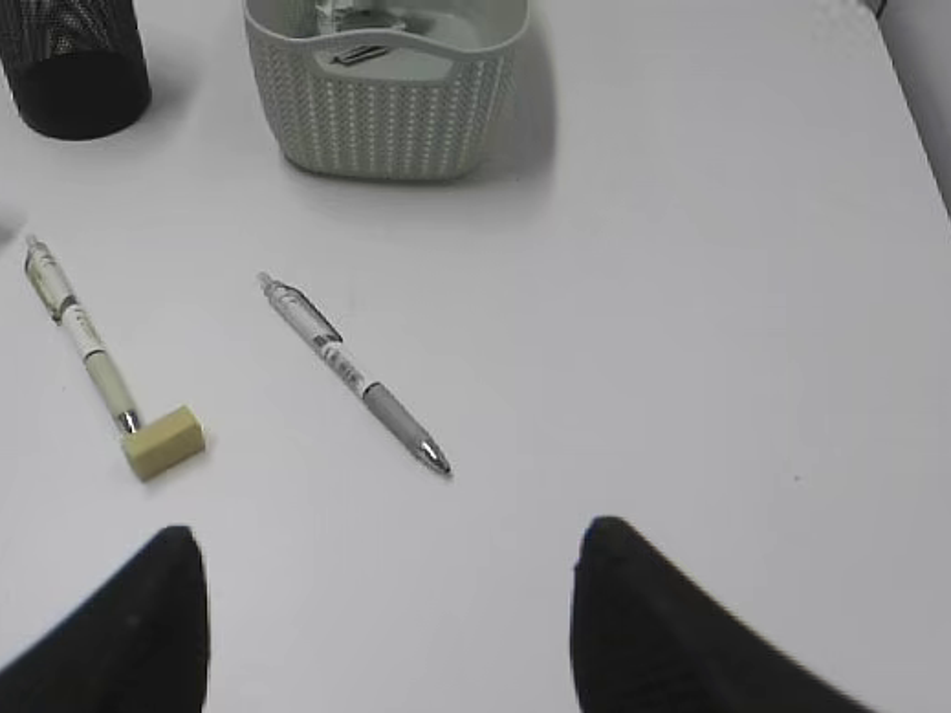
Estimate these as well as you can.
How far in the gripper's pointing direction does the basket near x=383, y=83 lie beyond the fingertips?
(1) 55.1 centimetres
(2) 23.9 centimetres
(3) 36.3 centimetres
(3)
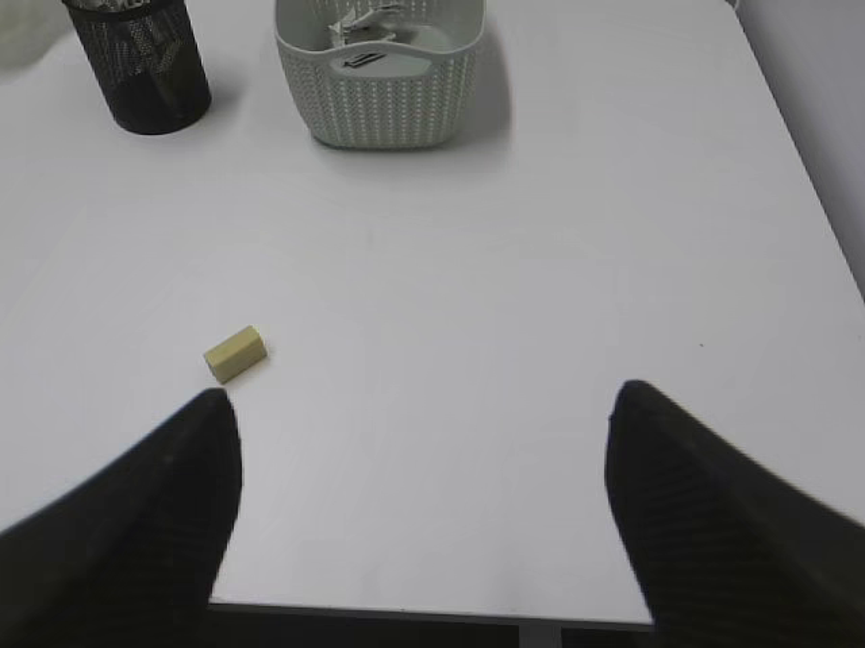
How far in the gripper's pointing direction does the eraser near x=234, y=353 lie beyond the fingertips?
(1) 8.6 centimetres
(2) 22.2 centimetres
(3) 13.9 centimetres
(2)
